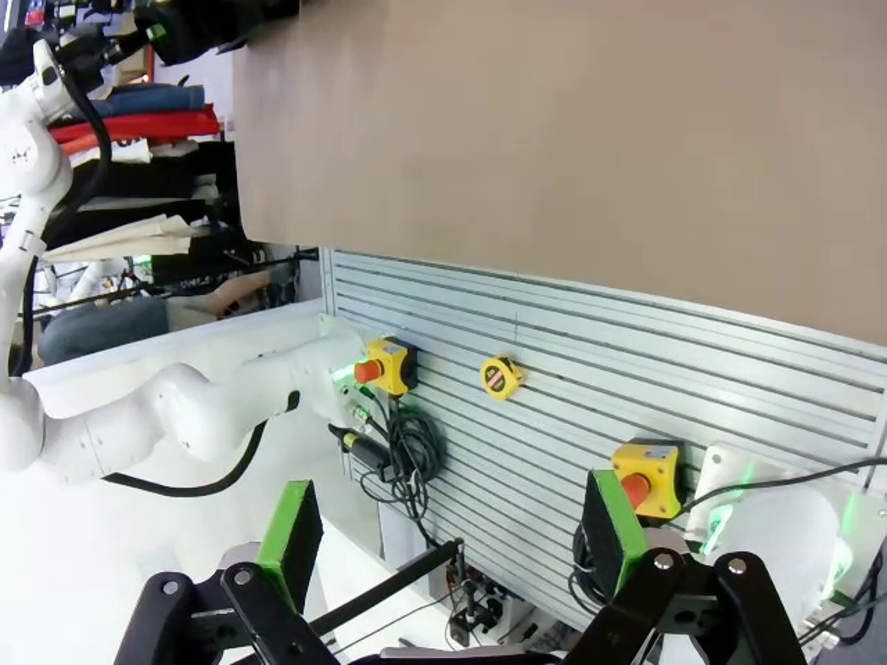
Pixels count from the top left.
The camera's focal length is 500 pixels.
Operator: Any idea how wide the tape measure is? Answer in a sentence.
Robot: Side to side, the width of the tape measure is about 61 millimetres.
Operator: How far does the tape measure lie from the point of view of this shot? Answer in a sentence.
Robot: The tape measure appears at a camera distance of 706 millimetres.
